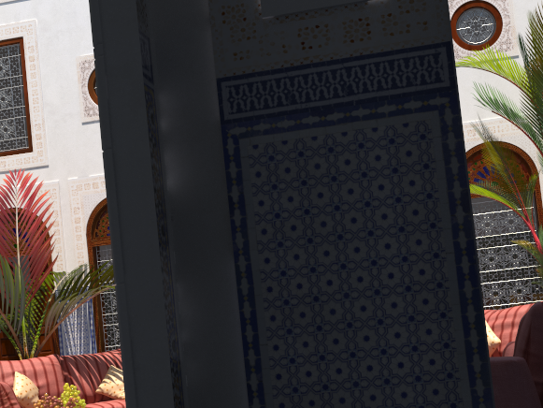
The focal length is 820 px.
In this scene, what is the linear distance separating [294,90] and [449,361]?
24.2 inches

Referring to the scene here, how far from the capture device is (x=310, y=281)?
5.27 ft

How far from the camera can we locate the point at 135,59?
4.71ft

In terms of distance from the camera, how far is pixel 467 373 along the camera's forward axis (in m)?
1.52

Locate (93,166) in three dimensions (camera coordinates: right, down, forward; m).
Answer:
(-1.44, -0.30, 6.81)

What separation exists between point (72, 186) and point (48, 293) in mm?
898

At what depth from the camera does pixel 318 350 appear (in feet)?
5.20

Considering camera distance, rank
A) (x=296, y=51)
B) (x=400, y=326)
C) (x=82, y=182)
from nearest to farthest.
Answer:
(x=400, y=326)
(x=296, y=51)
(x=82, y=182)

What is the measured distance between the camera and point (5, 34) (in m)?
7.13

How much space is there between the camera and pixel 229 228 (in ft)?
5.49

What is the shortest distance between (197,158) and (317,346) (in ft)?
1.50

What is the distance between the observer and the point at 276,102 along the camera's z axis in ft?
5.48

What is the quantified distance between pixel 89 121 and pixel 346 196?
5.54 metres

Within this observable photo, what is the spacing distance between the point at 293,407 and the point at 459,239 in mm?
460

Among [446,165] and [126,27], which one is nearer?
[126,27]

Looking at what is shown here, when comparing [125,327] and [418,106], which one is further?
[418,106]

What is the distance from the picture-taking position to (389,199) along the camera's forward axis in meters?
1.59

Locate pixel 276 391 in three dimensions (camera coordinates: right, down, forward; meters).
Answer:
(0.01, 0.37, 1.59)

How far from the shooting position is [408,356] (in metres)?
1.54

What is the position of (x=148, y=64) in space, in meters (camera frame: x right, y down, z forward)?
(-0.25, -0.28, 1.72)

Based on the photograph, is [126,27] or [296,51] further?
[296,51]

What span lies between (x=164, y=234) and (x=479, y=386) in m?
0.69

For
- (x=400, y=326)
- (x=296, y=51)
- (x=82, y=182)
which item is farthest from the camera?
(x=82, y=182)
